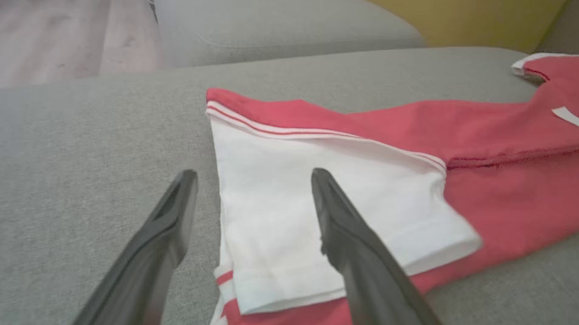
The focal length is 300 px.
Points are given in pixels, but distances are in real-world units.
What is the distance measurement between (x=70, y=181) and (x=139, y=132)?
66 mm

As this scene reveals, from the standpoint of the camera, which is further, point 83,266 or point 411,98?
point 411,98

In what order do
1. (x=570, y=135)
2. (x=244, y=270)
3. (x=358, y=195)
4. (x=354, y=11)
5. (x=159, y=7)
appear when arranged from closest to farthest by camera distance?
(x=244, y=270) → (x=358, y=195) → (x=570, y=135) → (x=354, y=11) → (x=159, y=7)

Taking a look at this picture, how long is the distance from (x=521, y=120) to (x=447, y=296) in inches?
8.00

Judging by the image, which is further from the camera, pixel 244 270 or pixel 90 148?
pixel 90 148

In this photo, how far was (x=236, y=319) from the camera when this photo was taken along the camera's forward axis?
0.439 feet

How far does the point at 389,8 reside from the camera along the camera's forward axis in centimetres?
84.6

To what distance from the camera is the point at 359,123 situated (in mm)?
247

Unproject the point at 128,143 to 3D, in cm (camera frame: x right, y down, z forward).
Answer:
(-12.6, -1.5, 21.9)

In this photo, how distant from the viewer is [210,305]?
0.476 feet

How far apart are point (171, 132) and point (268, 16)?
0.46 meters

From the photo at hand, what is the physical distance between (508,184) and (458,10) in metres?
0.62

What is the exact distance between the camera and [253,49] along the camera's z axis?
1.738 ft

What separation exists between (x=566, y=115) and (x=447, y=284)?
25.4cm

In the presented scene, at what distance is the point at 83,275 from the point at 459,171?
0.25 metres

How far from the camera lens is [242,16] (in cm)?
58.1

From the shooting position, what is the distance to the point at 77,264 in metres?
0.15

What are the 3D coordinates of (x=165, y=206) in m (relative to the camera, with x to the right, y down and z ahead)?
(-0.036, 0.013, 0.082)

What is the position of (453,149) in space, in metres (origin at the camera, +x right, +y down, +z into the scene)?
(0.127, -0.011, 0.246)

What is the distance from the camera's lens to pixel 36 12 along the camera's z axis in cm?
146.2

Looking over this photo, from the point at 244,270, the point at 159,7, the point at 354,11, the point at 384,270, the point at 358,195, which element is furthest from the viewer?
the point at 159,7

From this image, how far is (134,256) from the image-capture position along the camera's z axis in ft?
0.21

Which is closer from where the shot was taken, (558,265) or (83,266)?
(83,266)
